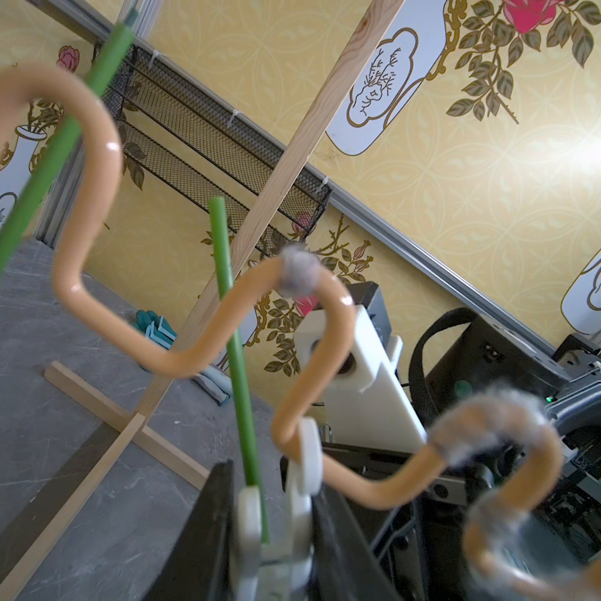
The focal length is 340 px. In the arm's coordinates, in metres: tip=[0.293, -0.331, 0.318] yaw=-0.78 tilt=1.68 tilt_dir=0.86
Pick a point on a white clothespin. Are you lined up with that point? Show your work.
White clothespin: at (252, 526)
Going straight down, the gripper lands at: (264, 480)
Error right in the image ≈ -0.007 m
Error up in the image ≈ -0.020 m
Image right, in the arm's axes = (cos(yaw), sin(yaw)) = (cos(-0.78), sin(-0.78)) = (0.711, -0.703)
Image up, in the arm's axes = (-sin(yaw), cos(yaw)) = (0.703, 0.711)
Move = error right × image right + error up × image up = -0.007 × (0.711, -0.703) + (-0.020) × (0.703, 0.711) = (-0.019, -0.009) m
Goal = tip + move = (0.293, -0.331) + (-0.019, -0.009) = (0.274, -0.340) m
Distance to move = √((-0.019)² + (-0.009)²) = 0.021 m
Lined up (within 0.02 m)? 0.021 ≥ 0.02, so no
